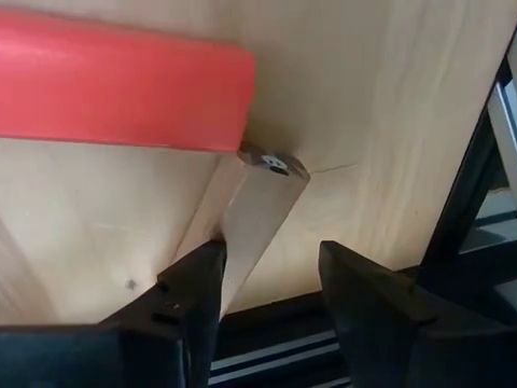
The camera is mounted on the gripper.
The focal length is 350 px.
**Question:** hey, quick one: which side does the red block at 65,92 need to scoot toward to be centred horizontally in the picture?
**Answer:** right

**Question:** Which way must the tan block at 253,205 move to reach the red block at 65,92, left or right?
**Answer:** left

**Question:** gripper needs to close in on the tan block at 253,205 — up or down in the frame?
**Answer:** up

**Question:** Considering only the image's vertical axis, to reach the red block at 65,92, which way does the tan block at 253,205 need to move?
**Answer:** up

